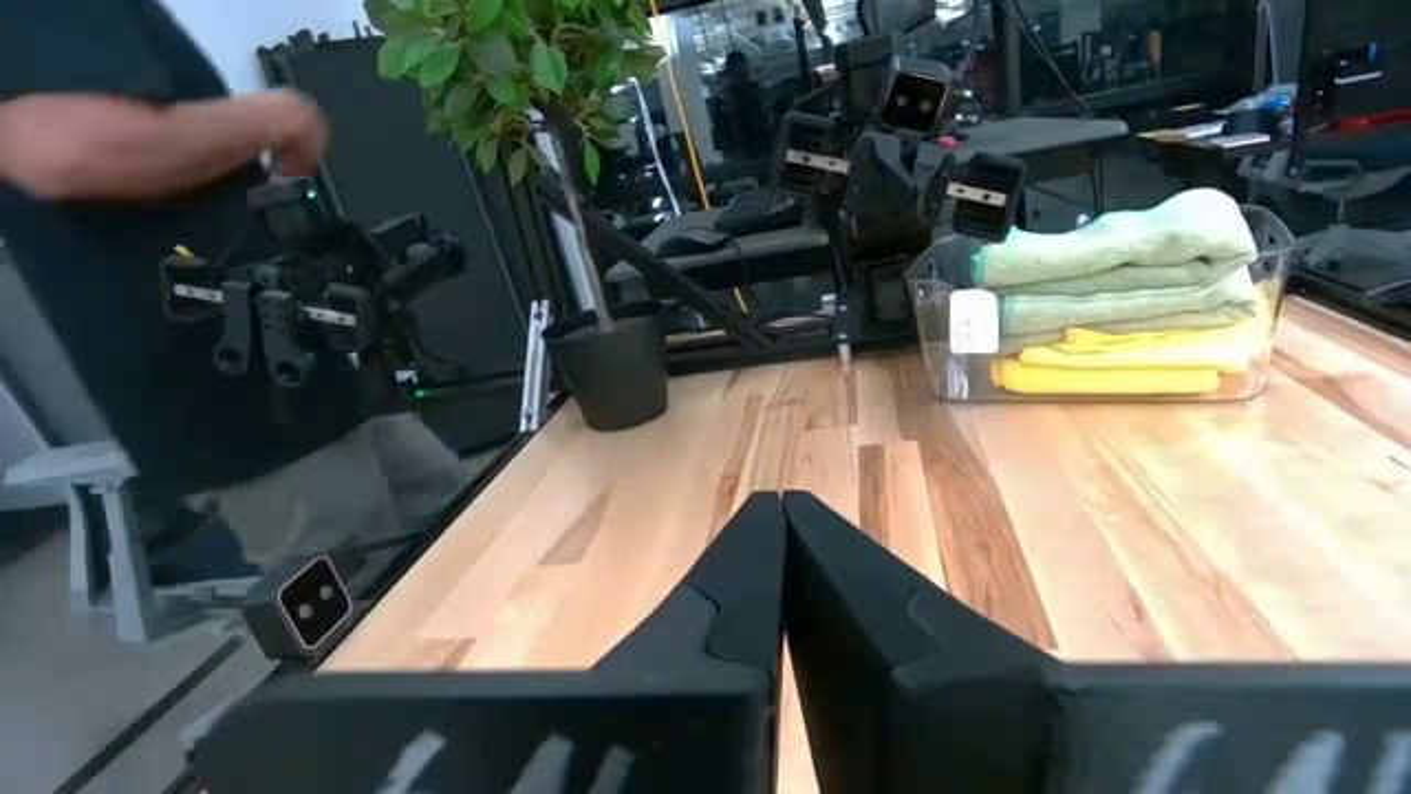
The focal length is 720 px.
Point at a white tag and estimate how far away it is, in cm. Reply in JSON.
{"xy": [973, 301], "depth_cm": 54.7}
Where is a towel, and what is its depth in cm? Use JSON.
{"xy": [1187, 234], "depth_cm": 49.9}
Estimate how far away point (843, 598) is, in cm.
7.2
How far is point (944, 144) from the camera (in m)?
0.576
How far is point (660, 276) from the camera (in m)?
0.789
